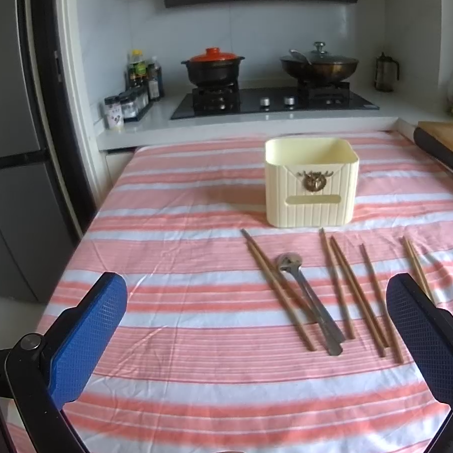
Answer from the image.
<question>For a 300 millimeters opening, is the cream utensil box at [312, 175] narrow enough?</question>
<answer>Yes.</answer>
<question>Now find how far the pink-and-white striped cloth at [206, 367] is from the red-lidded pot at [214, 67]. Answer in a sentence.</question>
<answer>The vector from the red-lidded pot at [214, 67] to the pink-and-white striped cloth at [206, 367] has a length of 1009 millimeters.</answer>
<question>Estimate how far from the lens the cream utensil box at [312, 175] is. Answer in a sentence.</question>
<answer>The range from the camera to the cream utensil box at [312, 175] is 499 millimeters.</answer>
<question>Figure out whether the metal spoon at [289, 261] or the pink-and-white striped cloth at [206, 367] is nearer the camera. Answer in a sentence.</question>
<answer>When the pink-and-white striped cloth at [206, 367] and the metal spoon at [289, 261] are compared by distance to the camera, the closer is the pink-and-white striped cloth.</answer>
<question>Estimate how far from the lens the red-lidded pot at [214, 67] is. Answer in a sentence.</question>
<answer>The z-distance from the camera to the red-lidded pot at [214, 67] is 1076 millimeters.</answer>
